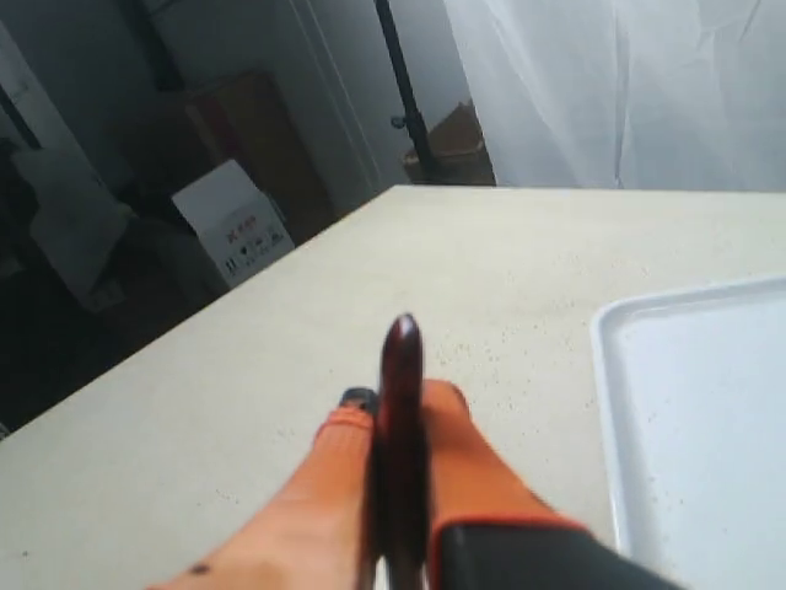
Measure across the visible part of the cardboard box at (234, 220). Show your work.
Physical span ≈ 20.1 cm
Endpoints: (201, 243), (268, 199)
Span in the image = √((268 − 201)² + (243 − 199)²) = 80 px
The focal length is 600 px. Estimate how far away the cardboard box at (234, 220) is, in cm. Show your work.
Distance = focal length × physical span / span in the image = 600 × 20.1 / 80 = 150.8 cm
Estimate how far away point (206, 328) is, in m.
0.663
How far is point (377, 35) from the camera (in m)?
1.379
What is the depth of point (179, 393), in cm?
55.7
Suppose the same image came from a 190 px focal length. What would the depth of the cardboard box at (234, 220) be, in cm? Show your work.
Distance = focal length × physical span / span in the image = 190 × 20.1 / 80 = 47.7 cm
